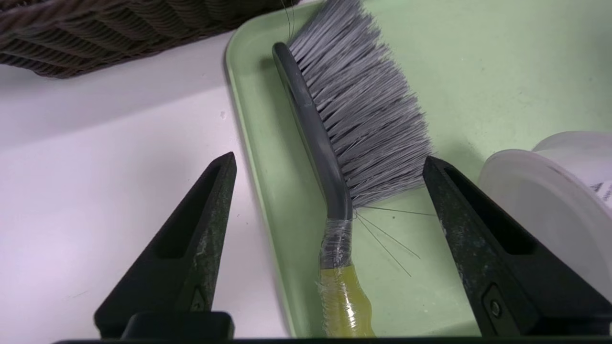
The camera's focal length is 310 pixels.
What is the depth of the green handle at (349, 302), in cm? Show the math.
Real size ≈ 2.7 cm
Edges: (323, 306), (368, 300)
Apparent size = √((368 − 323)² + (306 − 300)²) = 45 px
Depth = focal length × real size ÷ apparent size = 310 × 2.7 ÷ 45 = 18.6 cm
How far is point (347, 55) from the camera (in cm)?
21.0
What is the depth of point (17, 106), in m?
0.26
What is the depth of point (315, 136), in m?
0.19
